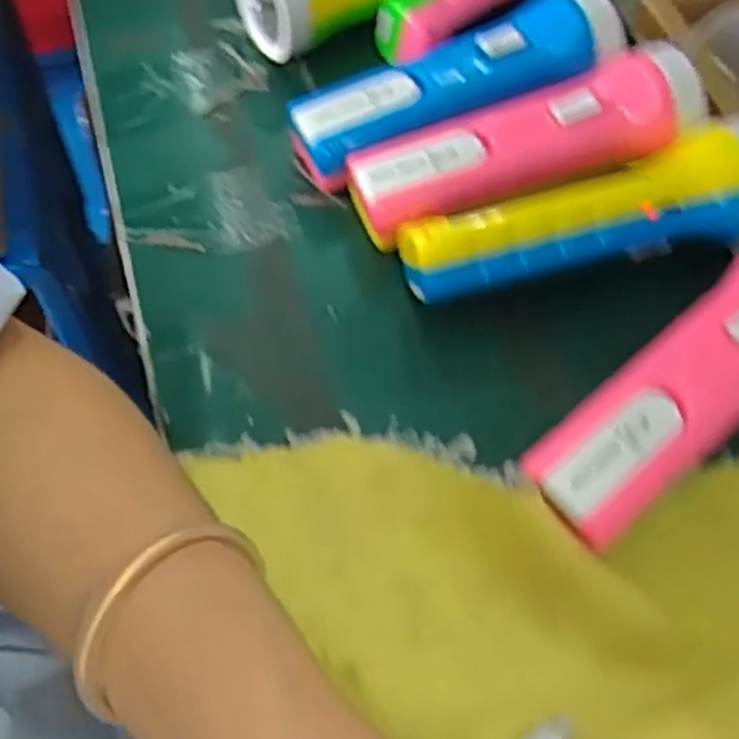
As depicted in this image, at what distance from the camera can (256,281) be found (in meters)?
0.369

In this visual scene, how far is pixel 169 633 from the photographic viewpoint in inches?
8.33

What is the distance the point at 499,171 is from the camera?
0.359 m

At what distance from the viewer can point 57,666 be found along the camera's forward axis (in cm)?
34.9

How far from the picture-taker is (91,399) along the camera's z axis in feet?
0.920

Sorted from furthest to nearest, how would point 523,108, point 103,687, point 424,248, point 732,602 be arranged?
point 523,108
point 424,248
point 732,602
point 103,687

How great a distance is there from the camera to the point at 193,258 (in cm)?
37.9

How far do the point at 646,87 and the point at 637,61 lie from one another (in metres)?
0.013

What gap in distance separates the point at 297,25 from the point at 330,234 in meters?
0.119

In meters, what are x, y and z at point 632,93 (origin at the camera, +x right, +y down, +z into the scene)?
(0.122, -0.128, 0.375)

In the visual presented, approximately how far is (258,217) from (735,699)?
27.9 centimetres

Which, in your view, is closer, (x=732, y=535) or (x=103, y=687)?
(x=103, y=687)

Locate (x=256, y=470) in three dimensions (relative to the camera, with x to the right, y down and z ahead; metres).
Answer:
(-0.044, 0.040, 0.319)

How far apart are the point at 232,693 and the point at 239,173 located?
27.2cm

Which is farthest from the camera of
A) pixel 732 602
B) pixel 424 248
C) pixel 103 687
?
pixel 424 248

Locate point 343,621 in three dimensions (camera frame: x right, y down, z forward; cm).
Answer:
(-0.9, 9.3, 30.0)

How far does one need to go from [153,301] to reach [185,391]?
0.052 m

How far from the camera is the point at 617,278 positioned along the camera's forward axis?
356 millimetres

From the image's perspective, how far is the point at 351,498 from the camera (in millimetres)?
311

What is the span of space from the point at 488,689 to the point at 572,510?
68mm

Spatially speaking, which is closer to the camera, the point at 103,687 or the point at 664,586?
the point at 103,687

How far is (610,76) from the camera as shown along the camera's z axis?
0.373 m

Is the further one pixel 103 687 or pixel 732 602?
pixel 732 602
